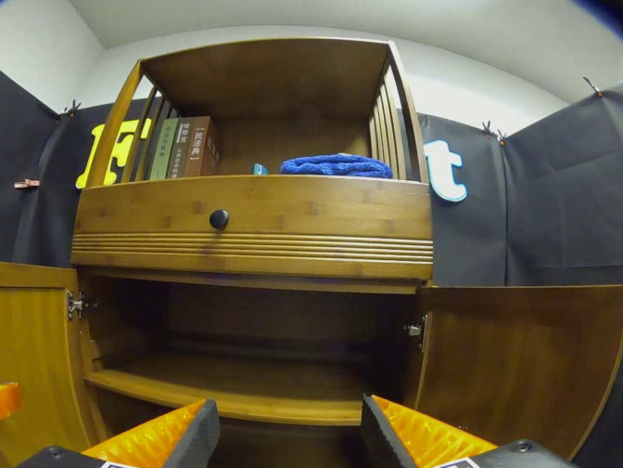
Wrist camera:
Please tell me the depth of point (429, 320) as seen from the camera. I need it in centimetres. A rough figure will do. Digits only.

34

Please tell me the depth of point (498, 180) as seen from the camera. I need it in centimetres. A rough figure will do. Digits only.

106

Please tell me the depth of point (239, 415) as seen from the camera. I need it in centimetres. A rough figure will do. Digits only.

35

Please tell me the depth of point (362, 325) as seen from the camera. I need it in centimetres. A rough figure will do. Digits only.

75

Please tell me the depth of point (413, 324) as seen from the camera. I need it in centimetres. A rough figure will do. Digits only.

38

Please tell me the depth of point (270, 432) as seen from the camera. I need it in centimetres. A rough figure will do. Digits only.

66

